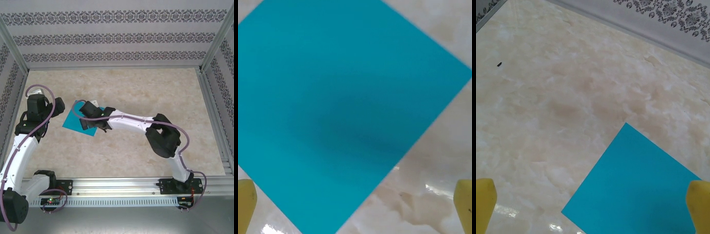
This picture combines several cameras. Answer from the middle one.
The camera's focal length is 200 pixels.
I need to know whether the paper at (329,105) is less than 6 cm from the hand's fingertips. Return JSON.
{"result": false}
